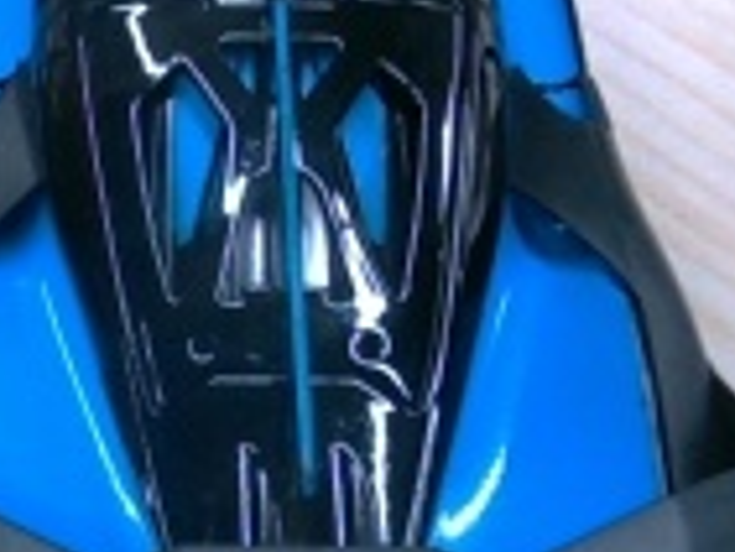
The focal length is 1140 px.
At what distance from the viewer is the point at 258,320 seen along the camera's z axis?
3.21 inches

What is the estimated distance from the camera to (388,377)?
88 millimetres

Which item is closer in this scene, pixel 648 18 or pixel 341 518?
pixel 341 518

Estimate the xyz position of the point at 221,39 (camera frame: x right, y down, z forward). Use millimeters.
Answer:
(-11, -18, 87)

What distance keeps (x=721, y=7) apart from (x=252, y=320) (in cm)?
10.1

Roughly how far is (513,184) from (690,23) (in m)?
0.068

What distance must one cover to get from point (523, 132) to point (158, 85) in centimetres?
3.0

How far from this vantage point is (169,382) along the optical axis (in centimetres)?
7.4

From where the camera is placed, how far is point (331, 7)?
0.091 metres

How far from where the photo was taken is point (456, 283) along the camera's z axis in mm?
94

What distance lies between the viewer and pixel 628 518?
0.231ft

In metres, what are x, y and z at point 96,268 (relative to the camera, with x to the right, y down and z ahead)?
(-0.019, -0.001, 0.079)

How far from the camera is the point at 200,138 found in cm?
8.3

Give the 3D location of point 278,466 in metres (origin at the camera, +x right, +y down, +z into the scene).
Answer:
(-0.006, 0.012, 0.072)

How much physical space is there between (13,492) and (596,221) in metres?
0.051

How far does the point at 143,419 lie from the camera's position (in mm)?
73

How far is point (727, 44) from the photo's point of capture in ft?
0.511

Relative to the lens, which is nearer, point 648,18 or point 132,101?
point 132,101

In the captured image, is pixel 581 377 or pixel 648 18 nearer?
pixel 581 377
